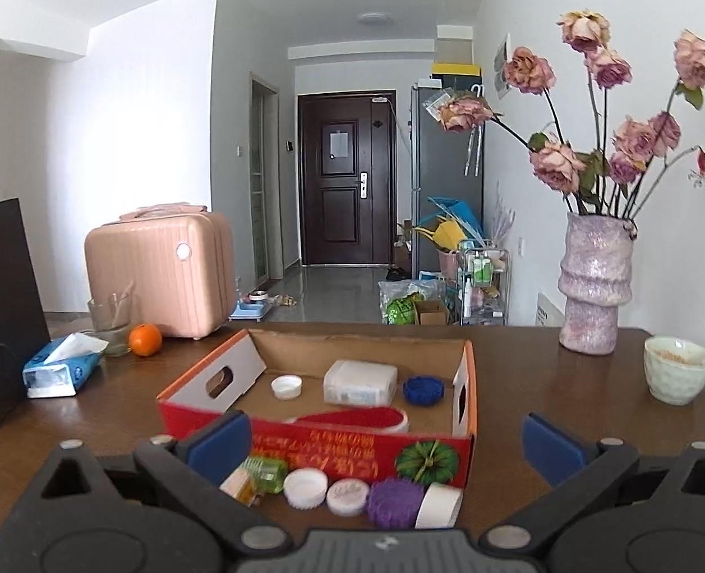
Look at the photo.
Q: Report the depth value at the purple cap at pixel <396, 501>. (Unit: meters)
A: It's roughly 0.319 metres from the lens.
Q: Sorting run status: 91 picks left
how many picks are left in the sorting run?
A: There are 91 picks left.
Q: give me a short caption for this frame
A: Gripper facing a cluttered tabletop
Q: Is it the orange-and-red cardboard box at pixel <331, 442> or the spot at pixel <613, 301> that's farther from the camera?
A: Probably the spot at pixel <613, 301>.
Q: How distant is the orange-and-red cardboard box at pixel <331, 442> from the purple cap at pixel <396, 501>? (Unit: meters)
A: Around 0.080 metres.
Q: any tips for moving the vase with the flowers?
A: Grip the vase body gently, keep it upright and leave clearance for the flower heads spreading out above it.
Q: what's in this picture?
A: A dark wooden table holds an open red box with small items in and around it, plus a pink case, a vase of flowers and a bowl, with a hallway and dark door behind.
